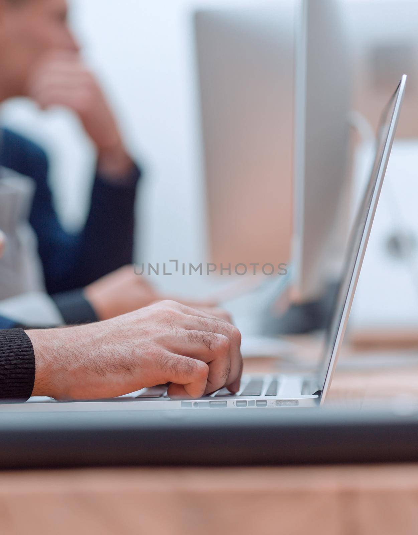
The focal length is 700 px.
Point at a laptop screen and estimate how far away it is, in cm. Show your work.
Location: (359, 236)
Edges: (323, 395), (404, 76)
Size in the image = sqrt((404 - 323)**2 + (395 - 76)**2) = 329 px
Actual size ~ 25.6 cm
Distance from the camera = focal length * actual size / size in the image = 700 * 25.6 / 329 = 54.5 cm
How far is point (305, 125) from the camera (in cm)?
69.3
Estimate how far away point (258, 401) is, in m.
0.51
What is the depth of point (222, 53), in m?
0.87
